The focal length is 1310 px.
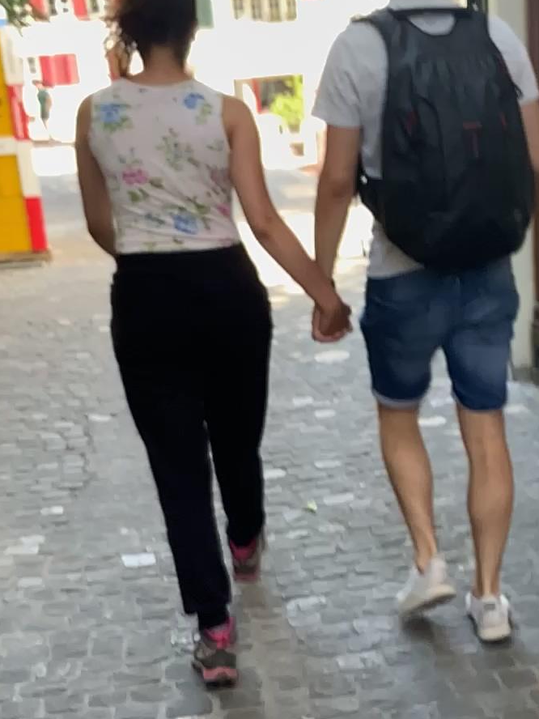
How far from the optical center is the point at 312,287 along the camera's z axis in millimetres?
3032

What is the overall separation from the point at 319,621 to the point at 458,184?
1.31 m

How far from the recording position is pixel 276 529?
428cm

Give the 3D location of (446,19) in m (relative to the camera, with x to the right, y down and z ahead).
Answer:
(0.38, -0.73, 2.87)

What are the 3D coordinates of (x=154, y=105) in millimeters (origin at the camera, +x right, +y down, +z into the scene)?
(-256, -574, 3072)

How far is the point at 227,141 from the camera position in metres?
3.11

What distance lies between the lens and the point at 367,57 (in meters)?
2.93

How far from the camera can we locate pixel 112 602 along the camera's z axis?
3.70 metres

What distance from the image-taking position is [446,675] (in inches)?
121

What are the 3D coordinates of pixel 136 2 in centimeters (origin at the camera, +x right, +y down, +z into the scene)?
(-30, -81, 310)

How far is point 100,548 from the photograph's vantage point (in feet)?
13.7

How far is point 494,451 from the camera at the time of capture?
10.5 feet

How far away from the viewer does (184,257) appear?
3.08m
